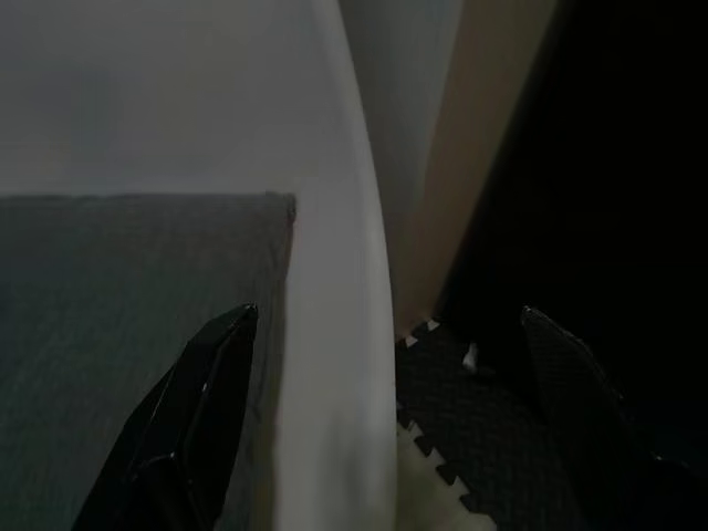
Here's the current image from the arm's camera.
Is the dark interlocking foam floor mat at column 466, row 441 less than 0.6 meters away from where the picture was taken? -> No
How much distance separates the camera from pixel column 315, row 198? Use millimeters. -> 426 millimeters
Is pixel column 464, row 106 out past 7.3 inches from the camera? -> Yes
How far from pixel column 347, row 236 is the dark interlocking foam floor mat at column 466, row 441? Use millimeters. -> 515 millimeters
